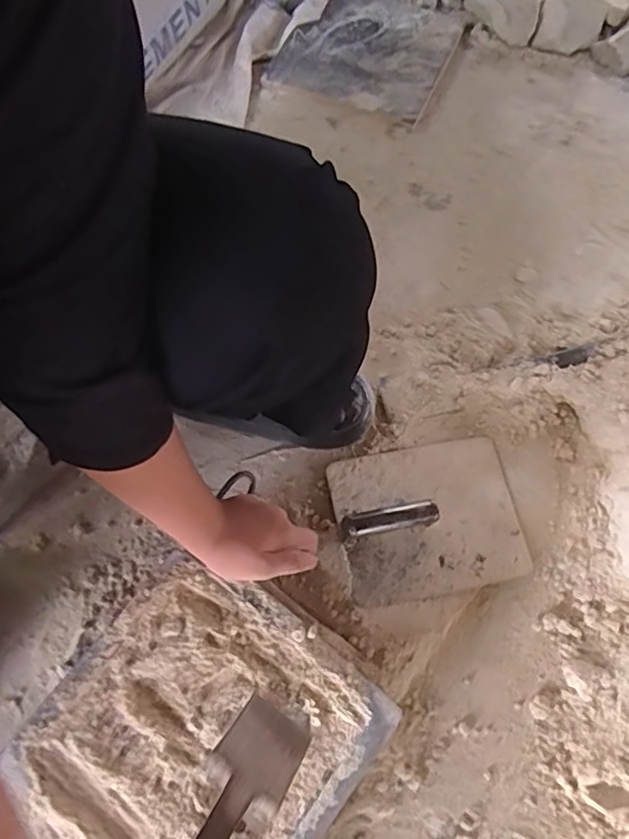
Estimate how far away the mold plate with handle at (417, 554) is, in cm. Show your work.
Opposite edges: (347, 550), (517, 513)
Real size ≈ 19.2 cm
Size in the image = sqrt((517 - 347)^2 + (550 - 513)^2) = 174 px
Focal length ≈ 560 px
Distance = focal length * real size / size in the image = 560 * 19.2 / 174 = 61.8 cm
